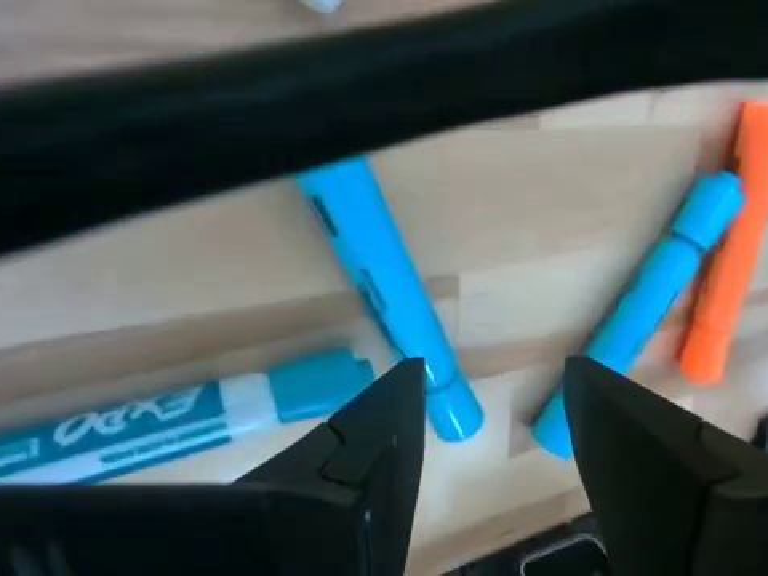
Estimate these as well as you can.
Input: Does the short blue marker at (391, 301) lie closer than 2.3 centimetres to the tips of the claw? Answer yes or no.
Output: no
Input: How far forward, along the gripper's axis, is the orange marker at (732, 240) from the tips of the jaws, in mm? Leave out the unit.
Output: 100
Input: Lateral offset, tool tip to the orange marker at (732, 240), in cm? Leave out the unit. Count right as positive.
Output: 9.8
